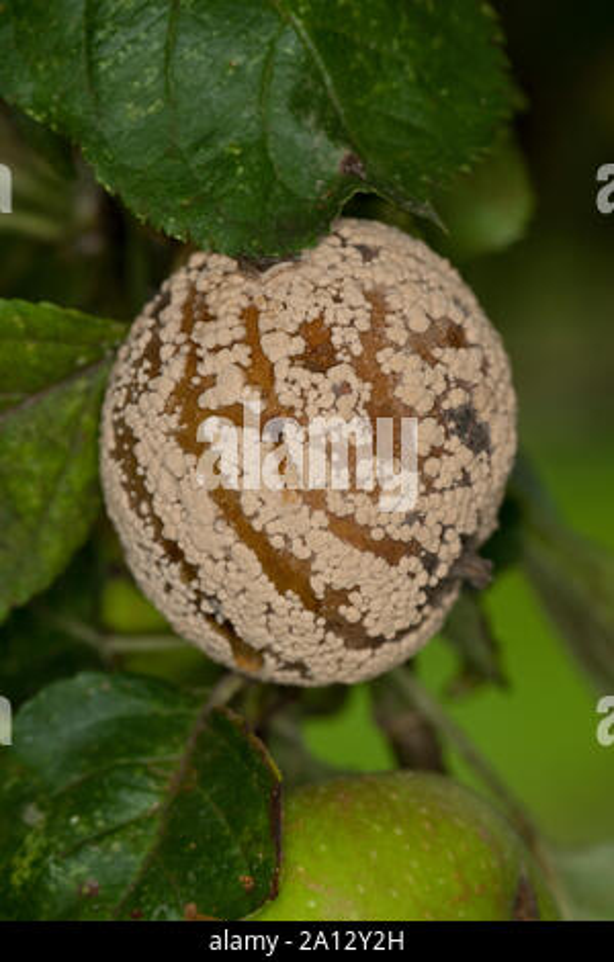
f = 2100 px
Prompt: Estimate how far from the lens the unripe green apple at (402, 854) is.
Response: 35.4 cm

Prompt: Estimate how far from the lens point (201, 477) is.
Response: 32.5 cm

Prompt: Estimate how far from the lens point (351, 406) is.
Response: 32.0 cm

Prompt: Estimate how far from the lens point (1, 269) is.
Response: 43.2 cm

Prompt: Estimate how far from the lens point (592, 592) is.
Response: 45.7 cm

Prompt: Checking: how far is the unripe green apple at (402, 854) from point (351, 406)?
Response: 8.2 cm

